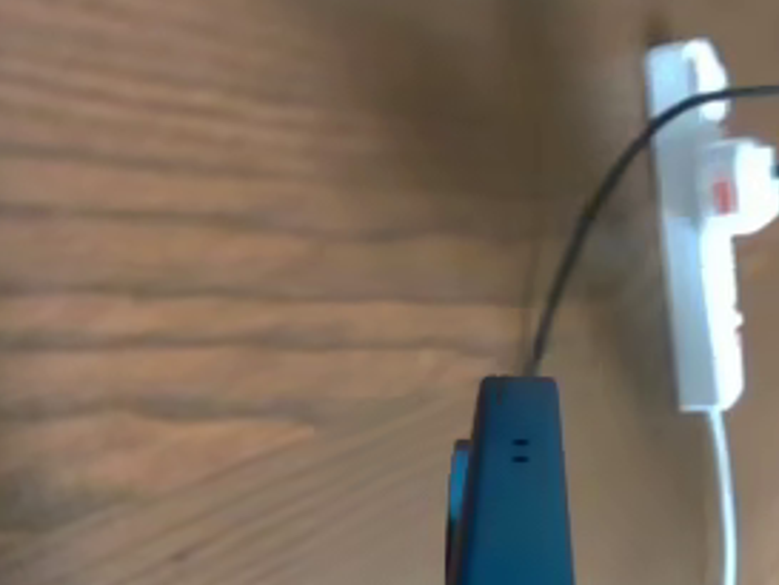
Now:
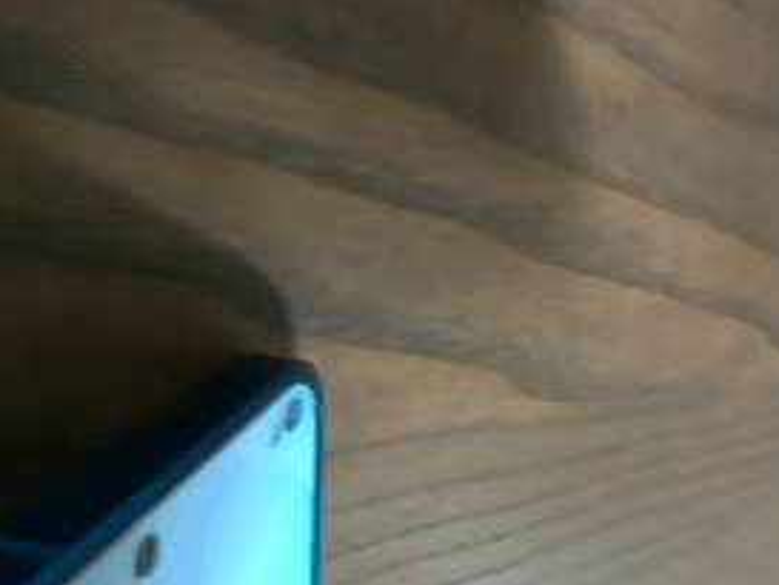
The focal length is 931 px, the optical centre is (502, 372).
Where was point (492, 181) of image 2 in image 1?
[244, 323]
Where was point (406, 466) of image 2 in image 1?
[248, 479]
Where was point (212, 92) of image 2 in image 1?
[103, 328]
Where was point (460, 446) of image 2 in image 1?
[275, 462]
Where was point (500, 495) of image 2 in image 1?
[308, 485]
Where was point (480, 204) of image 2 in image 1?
[242, 336]
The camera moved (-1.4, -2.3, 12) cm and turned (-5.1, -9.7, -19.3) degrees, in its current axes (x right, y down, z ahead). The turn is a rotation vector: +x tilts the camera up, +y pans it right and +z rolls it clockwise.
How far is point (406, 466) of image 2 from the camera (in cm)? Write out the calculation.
In image 1: (248, 479)
Lens distortion: small
With the camera's turn undone = (248, 479) rotated by (5.1, 9.7, 19.3) degrees = (403, 334)
Shift in y = 334 - 466 = -132 px
Pixels from centre = 334 - 372 = -38 px
Depth = (focal length * move down - pixels from centre * move ahead) / shift = (931 * (-2.3) - (-38) * 12) / (-132) = (-2141.3 - (-456)) / (-132) = -1685.3 / (-132) = 12.8 cm
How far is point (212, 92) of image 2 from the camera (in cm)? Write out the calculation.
In image 1: (103, 328)
Lens distortion: small
With the camera's turn undone = (103, 328) rotated by (5.1, 9.7, 19.3) degrees = (320, 151)
Shift in x = 320 - 212 = 108 px
Pixels from centre = 320 - 502 = -182 px
Depth = (focal length * move right - pixels from centre * move ahead) / shift = (931 * (-1.4) - (-182) * 12) / 108 = (-1303.4 - (-2184)) / 108 = 880.6 / 108 = 8.2 cm
